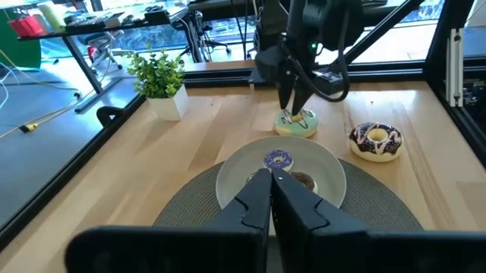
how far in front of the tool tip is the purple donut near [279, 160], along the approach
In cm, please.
~28.3 cm
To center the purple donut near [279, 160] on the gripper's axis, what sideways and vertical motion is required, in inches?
1.8 in to the right and 4.7 in down
